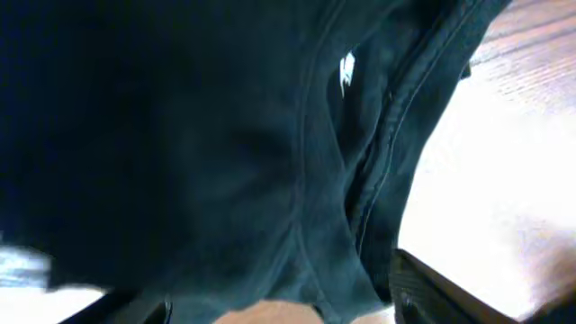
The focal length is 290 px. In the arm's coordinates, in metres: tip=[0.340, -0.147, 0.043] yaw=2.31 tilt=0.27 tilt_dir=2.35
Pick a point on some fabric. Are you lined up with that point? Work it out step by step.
Fabric: at (204, 183)
Where the gripper would land: (263, 201)
Offset right in the image ≈ -0.024 m
Offset up in the image ≈ 0.011 m
Image right, in the arm's axes = (cos(yaw), sin(yaw)) = (cos(2.31), sin(2.31)) = (-0.674, 0.739)
Image up, in the arm's axes = (-sin(yaw), cos(yaw)) = (-0.739, -0.674)
Move = offset right × image right + offset up × image up = -0.024 × (-0.674, 0.739) + 0.011 × (-0.739, -0.674) = (0.008, -0.025) m
Target = tip + move = (0.340, -0.147) + (0.008, -0.025) = (0.348, -0.172) m
Distance to move = √(0.008² + (-0.025)²) = 0.026 m
Lined up (within 0.02 m)? 0.026 ≥ 0.02, so no
